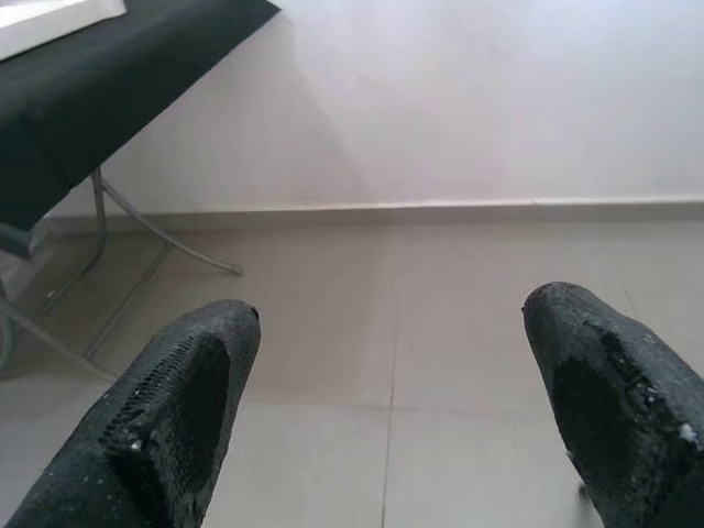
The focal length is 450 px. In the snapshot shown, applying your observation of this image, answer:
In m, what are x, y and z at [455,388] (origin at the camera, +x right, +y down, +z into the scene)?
(0.209, 0.263, 0.902)

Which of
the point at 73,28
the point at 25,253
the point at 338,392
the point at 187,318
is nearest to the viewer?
the point at 187,318

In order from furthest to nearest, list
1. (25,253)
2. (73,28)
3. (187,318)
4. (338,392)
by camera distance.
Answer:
(338,392) → (73,28) → (25,253) → (187,318)

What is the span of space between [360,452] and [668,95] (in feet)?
3.237

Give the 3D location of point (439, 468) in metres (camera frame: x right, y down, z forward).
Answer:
(0.158, 0.380, 0.809)

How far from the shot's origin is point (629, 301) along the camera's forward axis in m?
0.977

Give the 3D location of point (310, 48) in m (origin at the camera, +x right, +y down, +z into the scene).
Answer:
(-0.094, -0.476, 1.008)

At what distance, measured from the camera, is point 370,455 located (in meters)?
0.835

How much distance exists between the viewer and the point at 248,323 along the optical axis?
10.6 centimetres

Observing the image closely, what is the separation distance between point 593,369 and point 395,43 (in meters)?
1.025

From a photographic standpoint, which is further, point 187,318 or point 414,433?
point 414,433

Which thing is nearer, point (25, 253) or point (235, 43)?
point (25, 253)

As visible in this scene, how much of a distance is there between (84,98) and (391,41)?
65.3 cm

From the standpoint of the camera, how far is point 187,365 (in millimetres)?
70

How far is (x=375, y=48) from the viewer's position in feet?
3.236

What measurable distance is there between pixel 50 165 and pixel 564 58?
96.0 cm

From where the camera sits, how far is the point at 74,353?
3.169 ft

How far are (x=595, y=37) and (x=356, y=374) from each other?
852 mm

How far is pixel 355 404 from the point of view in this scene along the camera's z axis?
90.3cm

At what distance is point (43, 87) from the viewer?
51.9cm

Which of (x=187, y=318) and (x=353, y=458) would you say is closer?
(x=187, y=318)

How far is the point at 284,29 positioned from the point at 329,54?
111mm

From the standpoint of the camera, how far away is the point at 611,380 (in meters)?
0.067
